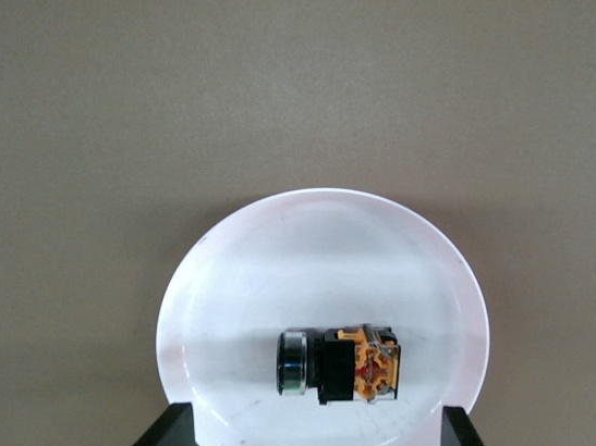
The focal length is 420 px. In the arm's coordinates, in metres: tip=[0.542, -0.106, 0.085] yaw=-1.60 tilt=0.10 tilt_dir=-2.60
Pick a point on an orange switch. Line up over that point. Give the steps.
Orange switch: pixel (340, 363)
Spot straight below the gripper: (320, 350)
Gap right in the picture: about 0.010 m
Gap up in the picture: about -0.007 m
Picture right, in the arm's axes = (cos(yaw), sin(yaw)) = (cos(-1.60), sin(-1.60)) = (-0.029, -1.000)
Picture up, in the arm's axes = (-sin(yaw), cos(yaw)) = (1.000, -0.029)
Move = gap right * picture right + gap up * picture up = 0.010 * (-0.029, -1.000) + (-0.007) * (1.000, -0.029) = (-0.007, -0.010) m
Goal = tip + move = (0.542, -0.106) + (-0.007, -0.010) = (0.535, -0.116) m
Length of the move = sqrt((-0.007)^2 + (-0.010)^2) = 0.012 m
Already lined up (within 0.02 m)? 0.012 < 0.02, so yes
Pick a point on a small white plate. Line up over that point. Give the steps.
Small white plate: pixel (216, 273)
Spot straight below the gripper: (320, 350)
Gap right in the picture: about -0.057 m
Gap up in the picture: about 0.039 m
Picture right, in the arm's axes = (cos(yaw), sin(yaw)) = (cos(-1.60), sin(-1.60)) = (-0.029, -1.000)
Picture up, in the arm's axes = (-sin(yaw), cos(yaw)) = (1.000, -0.029)
Move = gap right * picture right + gap up * picture up = -0.057 * (-0.029, -1.000) + 0.039 * (1.000, -0.029) = (0.041, 0.056) m
Goal = tip + move = (0.542, -0.106) + (0.041, 0.056) = (0.583, -0.050) m
Length of the move = sqrt(0.041^2 + 0.056^2) = 0.069 m
Already lined up (within 0.02 m)? 0.069 >= 0.02, so no
